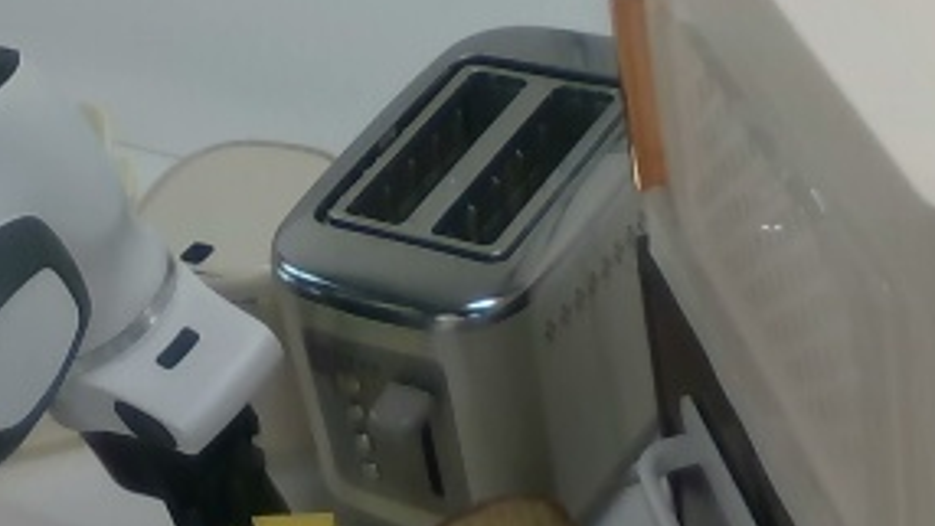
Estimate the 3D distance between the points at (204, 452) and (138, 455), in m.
0.030
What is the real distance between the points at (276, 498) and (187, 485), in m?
0.131
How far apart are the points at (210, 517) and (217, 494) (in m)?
0.015
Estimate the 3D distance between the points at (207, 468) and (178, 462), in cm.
1.6
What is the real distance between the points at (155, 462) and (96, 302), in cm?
10.1
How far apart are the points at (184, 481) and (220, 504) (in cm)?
3.0
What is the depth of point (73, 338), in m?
0.807
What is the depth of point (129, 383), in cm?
84.9
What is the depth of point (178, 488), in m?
0.915
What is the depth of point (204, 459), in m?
0.911
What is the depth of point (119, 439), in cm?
89.7
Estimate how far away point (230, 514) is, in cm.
94.3
